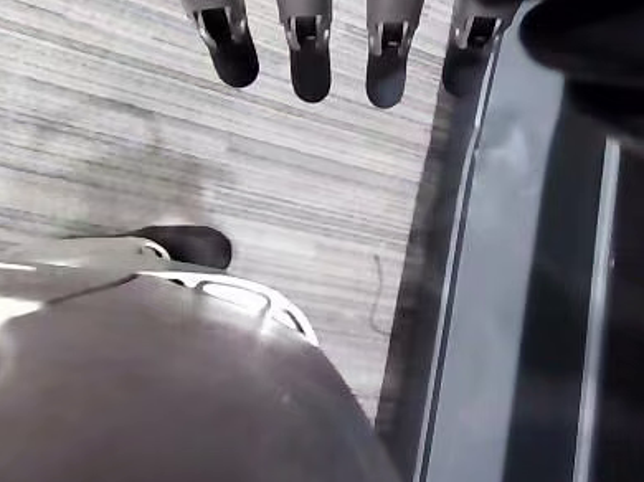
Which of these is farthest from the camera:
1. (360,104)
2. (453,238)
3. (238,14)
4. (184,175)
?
(360,104)

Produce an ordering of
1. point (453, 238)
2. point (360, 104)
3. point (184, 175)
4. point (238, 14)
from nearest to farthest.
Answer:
point (238, 14), point (453, 238), point (184, 175), point (360, 104)

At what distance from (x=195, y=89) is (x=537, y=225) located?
420mm

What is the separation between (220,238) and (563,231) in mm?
396

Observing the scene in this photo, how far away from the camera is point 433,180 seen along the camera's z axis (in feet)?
2.182

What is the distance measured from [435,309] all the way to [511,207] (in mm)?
142

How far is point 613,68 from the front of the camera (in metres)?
0.063

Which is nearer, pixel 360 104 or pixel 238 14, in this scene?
pixel 238 14

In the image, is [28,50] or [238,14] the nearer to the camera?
[238,14]

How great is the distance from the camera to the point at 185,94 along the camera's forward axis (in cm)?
58.2

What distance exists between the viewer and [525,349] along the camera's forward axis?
0.550 metres

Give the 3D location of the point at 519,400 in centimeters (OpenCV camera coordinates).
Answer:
(21.9, 17.6, 55.0)

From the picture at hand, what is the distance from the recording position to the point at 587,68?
66 mm

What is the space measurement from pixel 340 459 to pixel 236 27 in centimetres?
11.3

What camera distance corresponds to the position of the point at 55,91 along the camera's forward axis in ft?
1.804

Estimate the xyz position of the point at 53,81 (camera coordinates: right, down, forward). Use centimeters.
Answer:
(-28.0, -16.9, 54.9)

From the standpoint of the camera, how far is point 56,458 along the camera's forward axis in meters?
0.093

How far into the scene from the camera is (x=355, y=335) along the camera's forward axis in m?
0.653

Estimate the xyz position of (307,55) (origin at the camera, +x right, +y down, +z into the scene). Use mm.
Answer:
(-4, -59, 156)

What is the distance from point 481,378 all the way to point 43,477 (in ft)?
1.673

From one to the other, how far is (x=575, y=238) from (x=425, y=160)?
0.701ft

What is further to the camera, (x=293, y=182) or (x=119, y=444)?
(x=293, y=182)

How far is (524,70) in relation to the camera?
54.7cm
